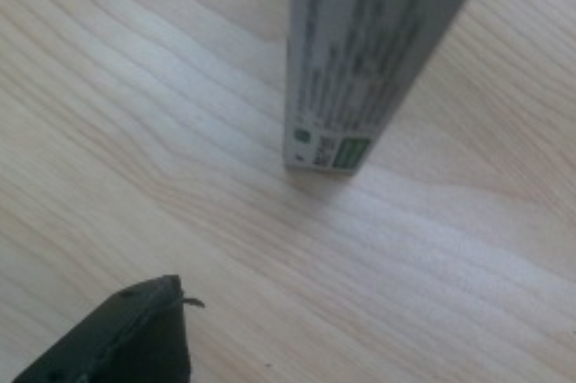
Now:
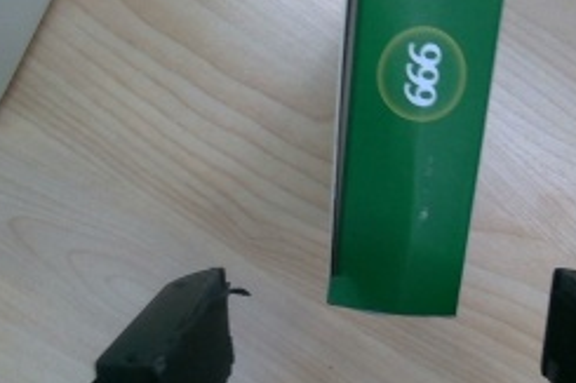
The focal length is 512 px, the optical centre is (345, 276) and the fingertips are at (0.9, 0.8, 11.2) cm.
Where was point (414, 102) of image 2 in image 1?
out of view
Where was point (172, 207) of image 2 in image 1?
[61, 130]
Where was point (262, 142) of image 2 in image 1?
[191, 56]
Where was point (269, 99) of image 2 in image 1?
[205, 9]
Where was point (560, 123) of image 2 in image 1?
[544, 68]
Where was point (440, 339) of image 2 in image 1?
[417, 327]
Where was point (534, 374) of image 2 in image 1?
[540, 380]
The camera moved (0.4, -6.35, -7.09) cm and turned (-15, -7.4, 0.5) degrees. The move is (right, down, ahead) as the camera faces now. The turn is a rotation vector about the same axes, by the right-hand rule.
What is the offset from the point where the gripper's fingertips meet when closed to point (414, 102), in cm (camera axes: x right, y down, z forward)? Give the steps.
Match in image 1: out of view, so can't triangulate
Depth ≈ 9.5 cm
Right of the camera = (x − centre x) × depth ÷ focal length = (414 − 345) × 9.5 ÷ 512 = 1.3 cm
Down from the camera = (y − centre y) × depth ÷ focal length = (102 − 276) × 9.5 ÷ 512 = -3.2 cm
Offset = (right, down, depth) − fingertips = (1.3, -3.2, 9.5) − (0.9, 0.8, 11.2) = (0.4, -4.0, -1.7) cm
Would the fingertips close on that exact spot? no
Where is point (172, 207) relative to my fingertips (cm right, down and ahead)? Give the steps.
Match in image 1: (61, 130)
Lens distortion: small
With the camera's turn undone = (61, 130) rotated by (15, 7.4, -0.5) degrees = (114, -13)
Disparity in y = -13 − 207 = -220 px
Pixels from centre = -13 − 276 = -289 px
Depth = (focal length × move down − pixels from centre × move ahead) ÷ disparity = (512 × (-6.35) − (-289) × (-7.09)) ÷ (-220) = (-3251.2 − 2049.01) ÷ (-220) = -5300.21 ÷ (-220) = 24.1 cm
Right of the camera = (x − centre x) × depth ÷ focal length = (172 − 345) × 24.1 ÷ 512 = -8.1 cm
Down from the camera = (y − centre y) × depth ÷ focal length = (207 − 276) × 24.1 ÷ 512 = -3.2 cm
Offset = (right, down, depth) − fingertips = (-8.1, -3.2, 24.1) − (0.9, 0.8, 11.2) = (-9.0, -4.0, 12.9) cm
Would the fingertips close on that exact spot? no
